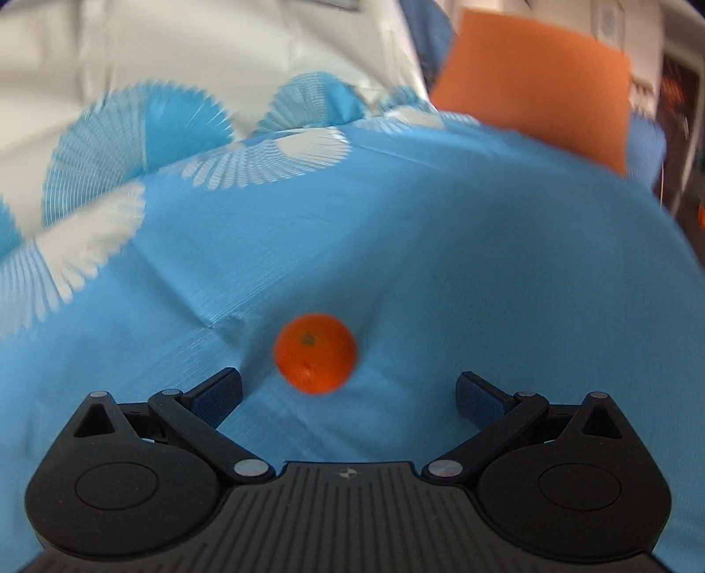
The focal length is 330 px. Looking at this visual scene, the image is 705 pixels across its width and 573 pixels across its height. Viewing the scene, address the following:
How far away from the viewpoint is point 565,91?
0.565 m

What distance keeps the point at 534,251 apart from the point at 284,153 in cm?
28.2

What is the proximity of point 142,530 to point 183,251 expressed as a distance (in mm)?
197

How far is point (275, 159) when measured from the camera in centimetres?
33.4

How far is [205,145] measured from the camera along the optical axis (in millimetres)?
345

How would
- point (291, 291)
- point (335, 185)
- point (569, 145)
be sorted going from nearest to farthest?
point (291, 291) < point (335, 185) < point (569, 145)

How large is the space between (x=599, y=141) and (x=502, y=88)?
0.903 feet

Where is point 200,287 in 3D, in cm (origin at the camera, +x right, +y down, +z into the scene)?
(-8.5, -0.4, 17.5)

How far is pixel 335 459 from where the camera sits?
10.7 cm

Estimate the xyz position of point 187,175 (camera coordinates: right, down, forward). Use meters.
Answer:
(-0.166, -0.123, 0.294)

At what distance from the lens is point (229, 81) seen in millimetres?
340

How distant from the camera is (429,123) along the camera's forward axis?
1.711 ft

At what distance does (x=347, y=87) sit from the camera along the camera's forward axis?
500mm

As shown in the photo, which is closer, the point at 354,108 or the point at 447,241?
the point at 447,241

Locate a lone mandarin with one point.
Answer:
(315, 351)

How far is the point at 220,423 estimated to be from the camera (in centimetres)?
11.4

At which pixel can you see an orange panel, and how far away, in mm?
[528,93], 615 mm

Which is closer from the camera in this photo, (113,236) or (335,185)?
(113,236)

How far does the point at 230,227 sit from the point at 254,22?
351 mm
